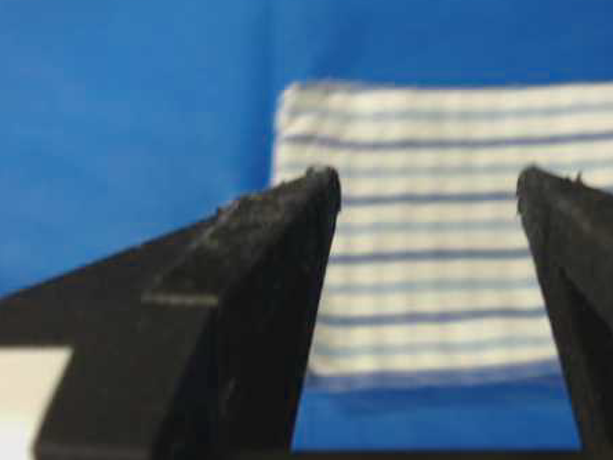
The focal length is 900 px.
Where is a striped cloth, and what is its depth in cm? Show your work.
Position in the image: (459, 217)
Edges: (476, 87), (490, 383)
Apparent size = √((490 − 476)² + (383 − 87)²) = 296 px
Physical size ≈ 13.4 cm
Depth = focal length × physical size ÷ apparent size = 900 × 13.4 ÷ 296 = 40.7 cm
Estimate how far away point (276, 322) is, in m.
0.124
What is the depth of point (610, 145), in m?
0.397
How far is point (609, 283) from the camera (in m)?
0.104
